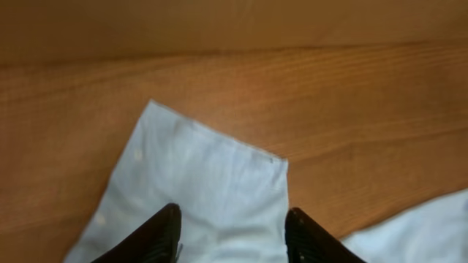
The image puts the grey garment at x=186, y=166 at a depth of 26.7 cm.
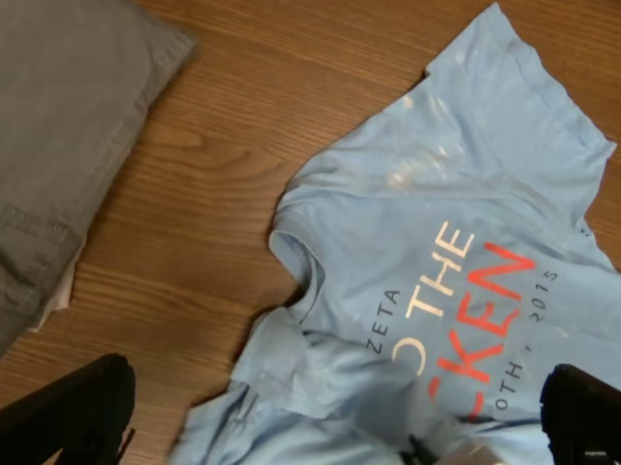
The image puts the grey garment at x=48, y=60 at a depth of 26.4 cm.
